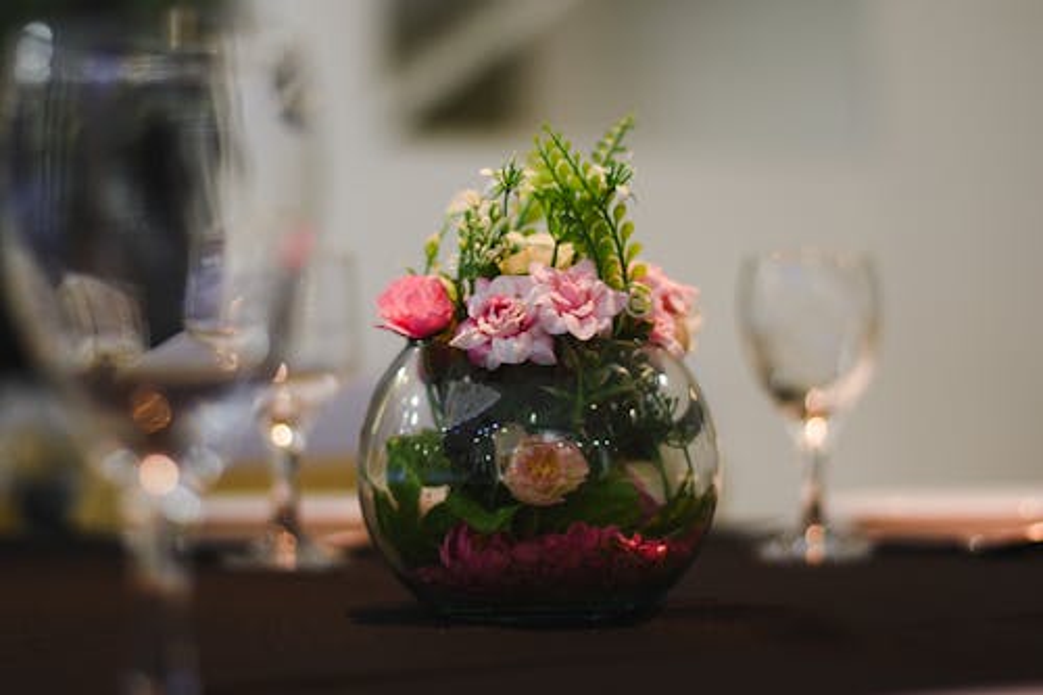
Depth check: which is nearer the camera, the green foliage at [589, 199] or the wine glass at [303, 403]?
Answer:
Looks like the green foliage.
Work out how far the flower arrangement at [541, 399] is from the camera's viewpoint.
Answer:
1.36 m.
What's the range from the camera to the wine glass base at [286, 554]?
Answer:
Its depth is about 1.74 m.
What depth does the camera see the spot at pixel [172, 222] at?
Answer:
It's 1.06 m away.
Checking: how far is the spot at pixel [69, 147] from my camera right now?
Answer:
I'd say 1.06 m.
For the log: distance between the green foliage at [589, 199] and the spot at pixel [172, 222]?
Answer:
Approximately 0.35 m.
camera to the spot at pixel [265, 360] distance pls
Answer:
It's 1.07 m away.
Need depth of the spot at pixel [88, 276] from the camera.
Answer:
That's 1.05 m.
